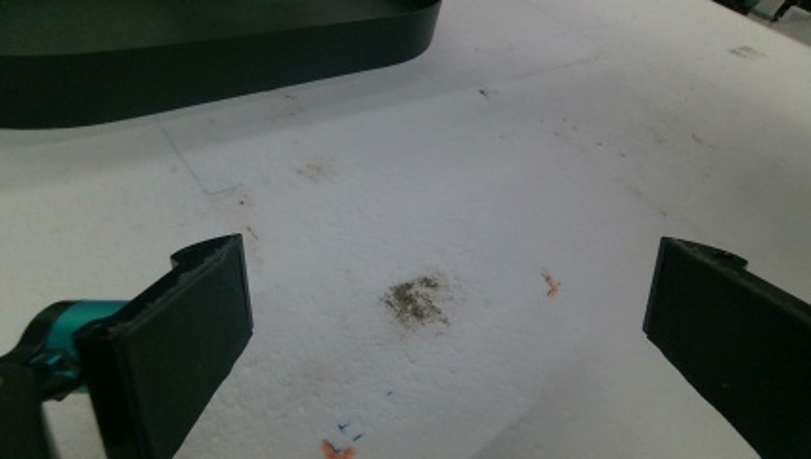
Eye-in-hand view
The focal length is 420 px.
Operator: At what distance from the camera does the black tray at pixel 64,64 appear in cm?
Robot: 14.9 cm
